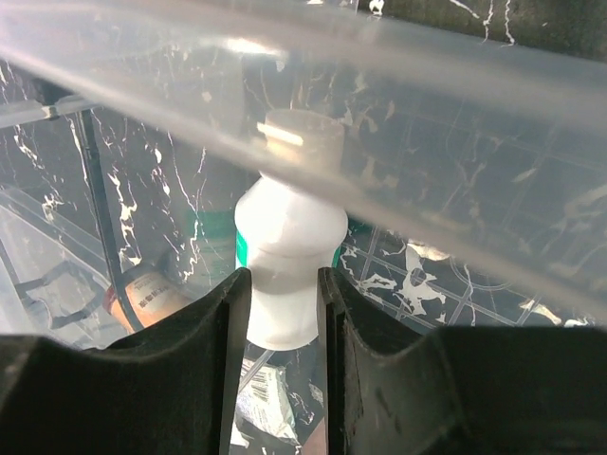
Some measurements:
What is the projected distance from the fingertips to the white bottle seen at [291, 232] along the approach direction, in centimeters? 0.6 centimeters
